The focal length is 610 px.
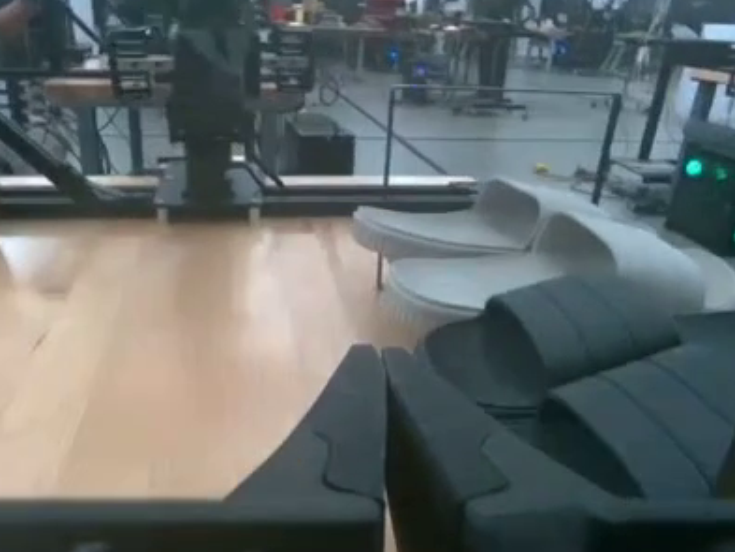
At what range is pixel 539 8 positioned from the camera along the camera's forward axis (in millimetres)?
4849

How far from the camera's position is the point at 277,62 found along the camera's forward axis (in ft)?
1.844

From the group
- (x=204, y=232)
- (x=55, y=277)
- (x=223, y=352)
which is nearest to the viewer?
(x=223, y=352)

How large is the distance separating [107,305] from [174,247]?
141mm

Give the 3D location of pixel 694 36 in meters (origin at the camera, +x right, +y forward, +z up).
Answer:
(1.924, 3.677, 1.413)

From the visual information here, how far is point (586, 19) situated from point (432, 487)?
542.6 centimetres

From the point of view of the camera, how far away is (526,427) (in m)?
0.267

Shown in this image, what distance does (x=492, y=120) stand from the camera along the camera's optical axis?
5.216m

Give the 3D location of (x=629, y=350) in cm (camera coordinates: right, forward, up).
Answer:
(12.0, 28.6, -3.5)

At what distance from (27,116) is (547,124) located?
415.8 centimetres

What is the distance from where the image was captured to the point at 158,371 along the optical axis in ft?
1.347

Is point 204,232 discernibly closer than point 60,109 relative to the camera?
Yes

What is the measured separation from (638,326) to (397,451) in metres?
0.237

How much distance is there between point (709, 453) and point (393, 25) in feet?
16.450

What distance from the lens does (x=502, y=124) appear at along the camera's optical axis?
5.189 m

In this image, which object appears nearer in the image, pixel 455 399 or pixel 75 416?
pixel 455 399

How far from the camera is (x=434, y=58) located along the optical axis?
16.199ft

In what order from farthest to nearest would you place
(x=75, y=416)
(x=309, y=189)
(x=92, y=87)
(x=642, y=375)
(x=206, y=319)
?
(x=92, y=87), (x=309, y=189), (x=206, y=319), (x=75, y=416), (x=642, y=375)

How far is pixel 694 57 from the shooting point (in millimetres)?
3616

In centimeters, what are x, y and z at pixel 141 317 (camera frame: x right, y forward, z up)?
(-18.5, 48.0, -3.3)

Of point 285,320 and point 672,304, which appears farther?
point 285,320

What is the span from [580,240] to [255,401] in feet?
0.846

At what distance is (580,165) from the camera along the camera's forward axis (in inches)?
181.52
